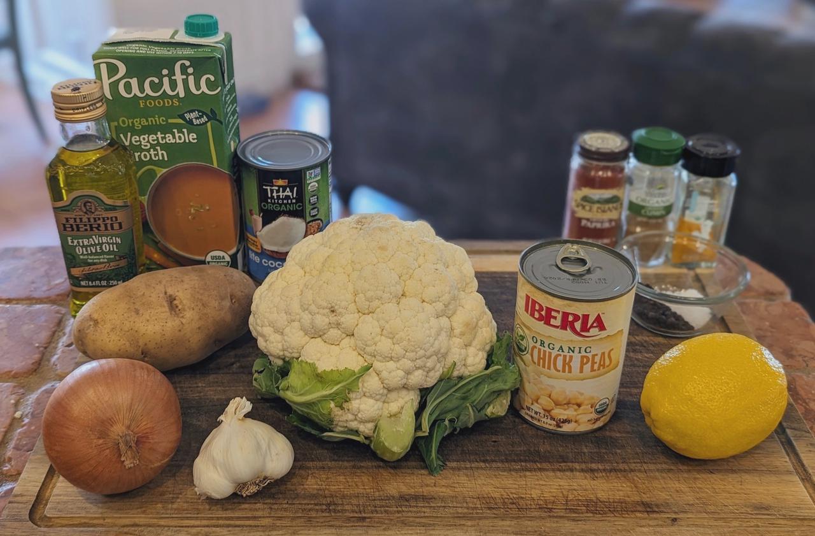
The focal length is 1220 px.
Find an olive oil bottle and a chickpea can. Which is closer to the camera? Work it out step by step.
Olive oil bottle: at (93, 194), depth ≈ 88.8 cm
Chickpea can: at (571, 333), depth ≈ 80.5 cm
Depths: 80.5 < 88.8
Answer: chickpea can
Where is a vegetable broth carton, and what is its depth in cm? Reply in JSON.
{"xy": [178, 137], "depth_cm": 91.7}
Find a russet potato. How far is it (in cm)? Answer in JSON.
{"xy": [166, 316], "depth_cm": 86.8}
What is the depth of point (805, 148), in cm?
123.5
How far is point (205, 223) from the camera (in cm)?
95.0
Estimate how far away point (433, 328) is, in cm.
81.3
